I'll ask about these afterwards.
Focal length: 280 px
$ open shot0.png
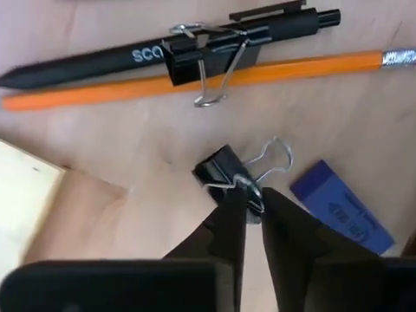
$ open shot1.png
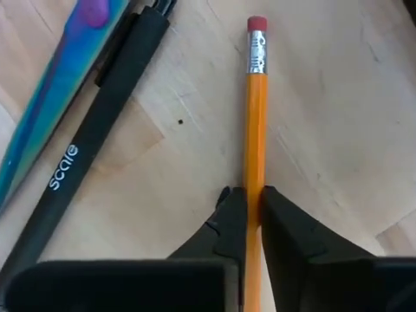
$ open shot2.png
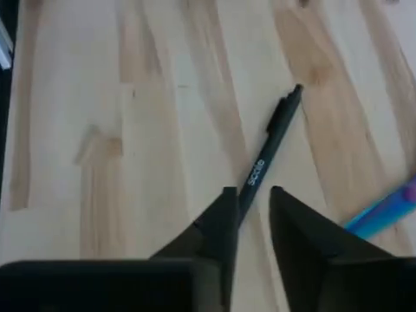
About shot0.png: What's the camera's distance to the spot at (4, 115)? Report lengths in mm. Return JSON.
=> {"result_mm": 135}
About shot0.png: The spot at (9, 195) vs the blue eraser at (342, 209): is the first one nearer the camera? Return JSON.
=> {"result": false}
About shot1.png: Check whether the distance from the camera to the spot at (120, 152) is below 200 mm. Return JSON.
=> {"result": true}
